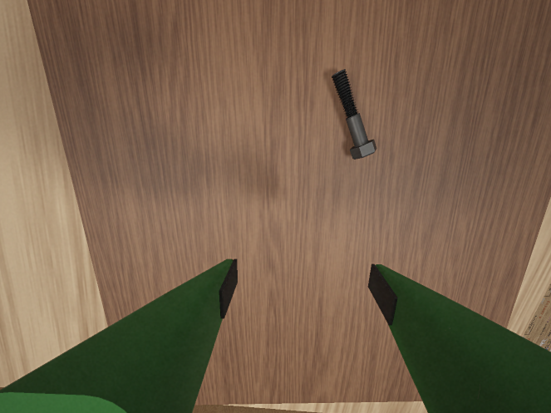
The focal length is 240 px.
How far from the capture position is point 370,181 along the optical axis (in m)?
0.214

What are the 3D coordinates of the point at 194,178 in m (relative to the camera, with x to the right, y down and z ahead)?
(-0.071, -0.025, 0.217)

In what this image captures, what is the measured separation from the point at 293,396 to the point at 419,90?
35.5 centimetres

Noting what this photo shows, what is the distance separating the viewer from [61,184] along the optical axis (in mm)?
222

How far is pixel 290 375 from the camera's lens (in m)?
0.274

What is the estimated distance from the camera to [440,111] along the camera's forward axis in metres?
0.197

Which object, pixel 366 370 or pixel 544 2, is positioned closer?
pixel 544 2

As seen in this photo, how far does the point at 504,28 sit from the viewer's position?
18.1cm

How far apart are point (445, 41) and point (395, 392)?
0.372 metres

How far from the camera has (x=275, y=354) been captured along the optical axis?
0.266 metres

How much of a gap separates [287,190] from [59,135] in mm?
199

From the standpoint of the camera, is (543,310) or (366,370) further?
(543,310)

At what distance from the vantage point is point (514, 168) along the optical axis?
207 millimetres

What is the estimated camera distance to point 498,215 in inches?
8.62

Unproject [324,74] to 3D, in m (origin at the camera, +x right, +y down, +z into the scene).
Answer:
(0.041, -0.106, 0.193)

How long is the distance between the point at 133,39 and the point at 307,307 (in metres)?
0.283

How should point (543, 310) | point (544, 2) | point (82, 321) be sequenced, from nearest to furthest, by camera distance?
point (544, 2), point (82, 321), point (543, 310)

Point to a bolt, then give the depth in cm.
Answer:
(352,118), 18.7 cm
